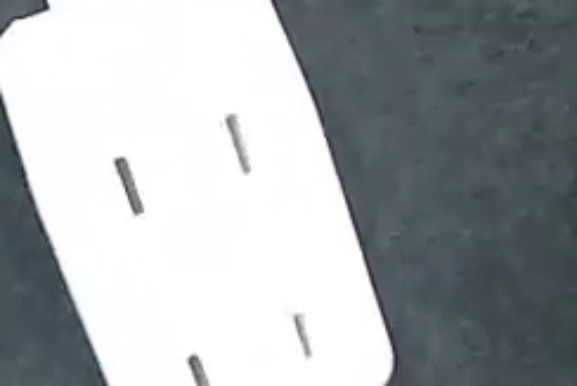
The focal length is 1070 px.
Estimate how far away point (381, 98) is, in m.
0.130
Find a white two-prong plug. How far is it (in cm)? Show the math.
Pixel: (166, 126)
Edge pixels: (46, 231), (319, 124)
Size in pixels = √((319 − 46)² + (231 − 124)²) = 293 px
Real size ≈ 3.1 cm
Distance = focal length × real size ÷ size in pixels = 1070 × 3.1 ÷ 293 = 11.3 cm
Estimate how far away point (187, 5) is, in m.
0.111
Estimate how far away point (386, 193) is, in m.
0.133
